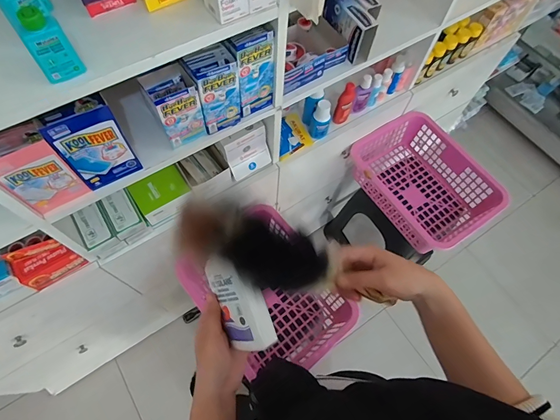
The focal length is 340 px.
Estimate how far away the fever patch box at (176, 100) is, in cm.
61.8
